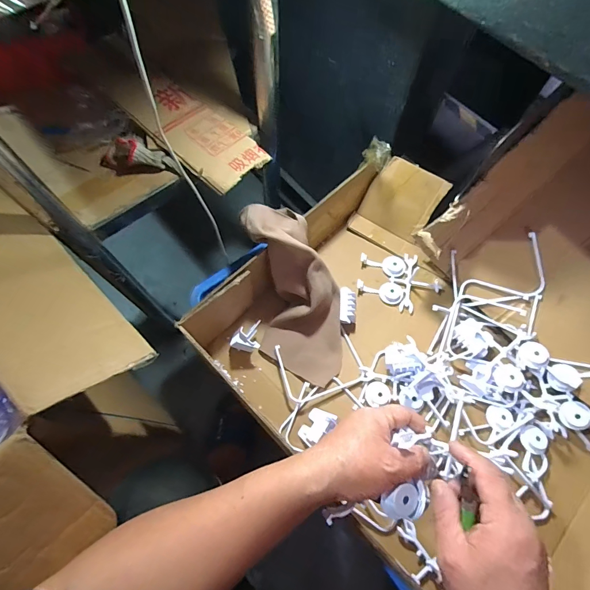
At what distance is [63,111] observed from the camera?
0.591 metres

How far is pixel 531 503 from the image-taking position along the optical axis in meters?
0.509

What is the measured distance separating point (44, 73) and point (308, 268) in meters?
0.541

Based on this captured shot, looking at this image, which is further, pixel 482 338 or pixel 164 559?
pixel 482 338

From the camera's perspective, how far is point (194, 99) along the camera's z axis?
0.584 m

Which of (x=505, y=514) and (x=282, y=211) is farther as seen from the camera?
(x=282, y=211)

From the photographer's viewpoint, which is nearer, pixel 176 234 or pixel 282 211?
pixel 282 211

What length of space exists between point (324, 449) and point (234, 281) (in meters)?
0.270

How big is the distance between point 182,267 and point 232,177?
55.5 centimetres

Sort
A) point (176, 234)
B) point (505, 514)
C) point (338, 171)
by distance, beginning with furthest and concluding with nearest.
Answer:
point (176, 234), point (338, 171), point (505, 514)

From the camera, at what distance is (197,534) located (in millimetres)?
279

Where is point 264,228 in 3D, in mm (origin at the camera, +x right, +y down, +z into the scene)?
(-45, -97, 506)

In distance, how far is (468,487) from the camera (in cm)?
27.8

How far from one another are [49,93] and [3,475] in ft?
1.949

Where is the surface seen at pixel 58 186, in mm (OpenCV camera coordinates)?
(-352, -162, 517)

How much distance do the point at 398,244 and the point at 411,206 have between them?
74 mm

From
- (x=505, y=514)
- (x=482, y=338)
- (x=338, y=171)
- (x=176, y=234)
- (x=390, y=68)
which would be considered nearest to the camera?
(x=505, y=514)

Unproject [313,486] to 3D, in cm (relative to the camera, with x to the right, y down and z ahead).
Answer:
(1.6, 16.6, 30.2)

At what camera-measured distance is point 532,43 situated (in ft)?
0.990

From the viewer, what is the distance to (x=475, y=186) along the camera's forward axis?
1.614ft

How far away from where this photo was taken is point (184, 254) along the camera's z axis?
39.85 inches

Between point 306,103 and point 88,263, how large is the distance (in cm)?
50.9

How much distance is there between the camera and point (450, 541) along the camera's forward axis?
279 millimetres
